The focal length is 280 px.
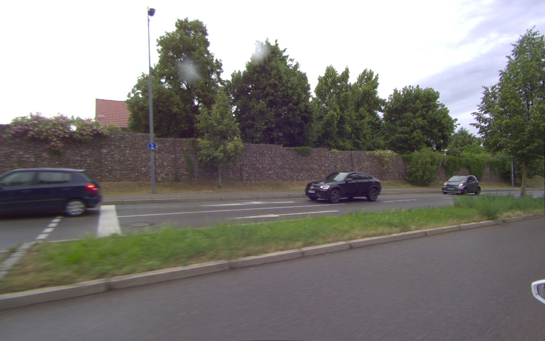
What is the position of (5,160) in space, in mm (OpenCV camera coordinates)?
(-13986, -577, 14533)

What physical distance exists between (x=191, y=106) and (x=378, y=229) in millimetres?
20618

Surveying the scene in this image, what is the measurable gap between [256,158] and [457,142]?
48.4 metres

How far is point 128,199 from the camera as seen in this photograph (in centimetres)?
1199

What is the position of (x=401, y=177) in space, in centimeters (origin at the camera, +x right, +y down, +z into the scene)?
(1408, 51, 3098)

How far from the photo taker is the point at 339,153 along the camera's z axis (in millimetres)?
26880

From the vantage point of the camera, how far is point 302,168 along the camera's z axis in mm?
24518

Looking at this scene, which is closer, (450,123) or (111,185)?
(111,185)

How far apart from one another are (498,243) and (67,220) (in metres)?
10.9

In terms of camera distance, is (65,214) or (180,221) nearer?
(180,221)

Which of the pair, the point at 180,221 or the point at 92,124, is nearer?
the point at 180,221

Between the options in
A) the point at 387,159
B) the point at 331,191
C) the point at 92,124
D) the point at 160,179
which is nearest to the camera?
the point at 331,191

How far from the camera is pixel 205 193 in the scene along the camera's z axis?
14732mm

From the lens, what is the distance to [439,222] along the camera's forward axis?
7839mm

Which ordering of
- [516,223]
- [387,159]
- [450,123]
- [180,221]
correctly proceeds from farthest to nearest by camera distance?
[450,123]
[387,159]
[516,223]
[180,221]

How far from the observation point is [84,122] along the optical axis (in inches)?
632

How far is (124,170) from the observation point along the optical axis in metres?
17.2

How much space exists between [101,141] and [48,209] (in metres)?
9.23

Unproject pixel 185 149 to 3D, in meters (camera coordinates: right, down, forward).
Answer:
(-6.11, -1.55, 19.16)

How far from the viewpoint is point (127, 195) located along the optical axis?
42.6ft

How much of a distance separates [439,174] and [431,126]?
635 cm

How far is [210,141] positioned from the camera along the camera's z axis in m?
19.5

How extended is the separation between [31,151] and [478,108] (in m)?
23.4
